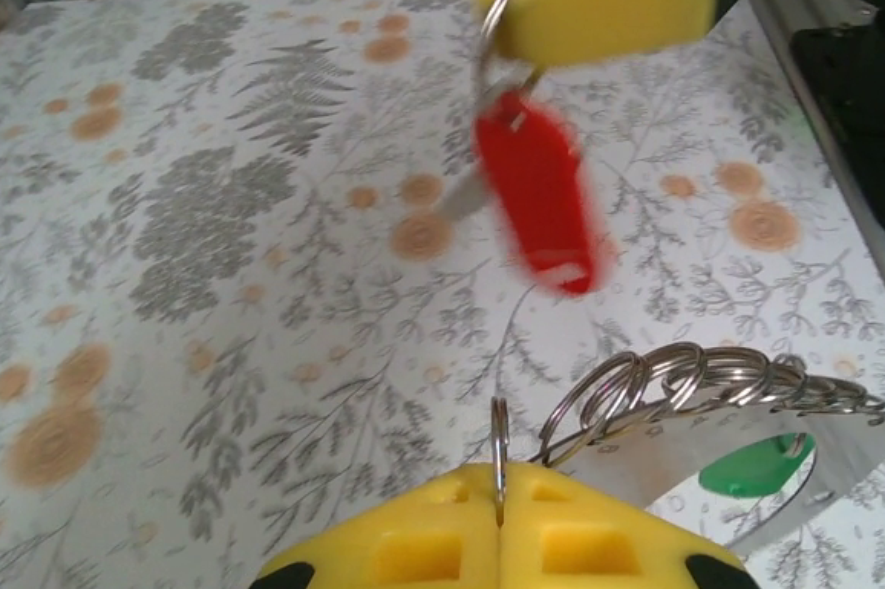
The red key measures 18 mm across.
